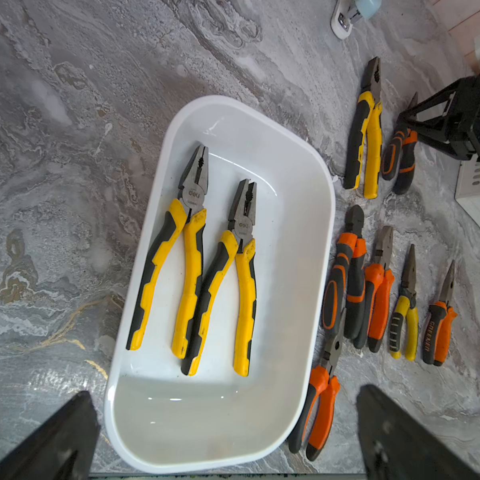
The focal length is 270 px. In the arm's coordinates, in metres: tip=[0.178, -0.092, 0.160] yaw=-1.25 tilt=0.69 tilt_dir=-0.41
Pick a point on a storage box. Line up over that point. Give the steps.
Storage box: at (318, 232)
Spot straight below the gripper: (145, 318)
Gap right in the picture ~ 0.150 m
Gap up in the picture ~ 0.065 m
Picture right, in the arm's axes = (cos(yaw), sin(yaw)) = (cos(-1.25), sin(-1.25)) = (0.315, -0.949)
Picture up, in the arm's axes = (-sin(yaw), cos(yaw)) = (0.949, 0.315)
Move = gap right * picture right + gap up * picture up = 0.150 * (0.315, -0.949) + 0.065 * (0.949, 0.315) = (0.109, -0.122) m
New position = tip + move = (0.178, -0.092) + (0.109, -0.122) = (0.287, -0.214) m
Distance to move = sqrt(0.109**2 + (-0.122)**2) = 0.164 m
Lined up to begin with (within 0.02 m)? 0.164 >= 0.02, so no
